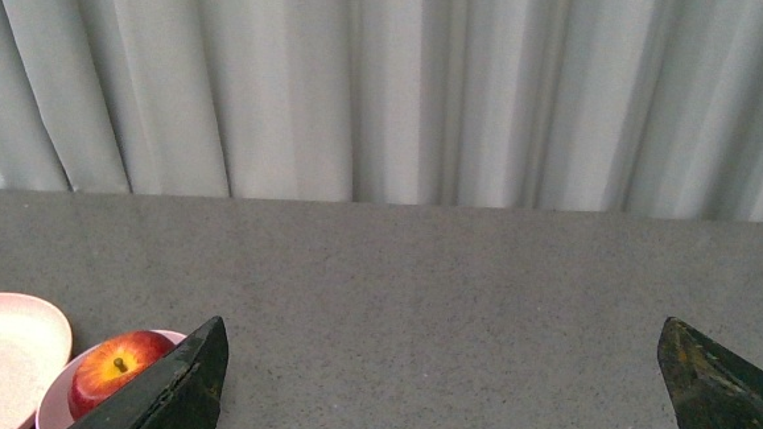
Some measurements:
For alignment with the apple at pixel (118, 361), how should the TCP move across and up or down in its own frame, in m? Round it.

0.21 meters to the left, then 0.21 meters down

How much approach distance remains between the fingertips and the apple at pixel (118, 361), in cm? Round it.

Around 20 centimeters

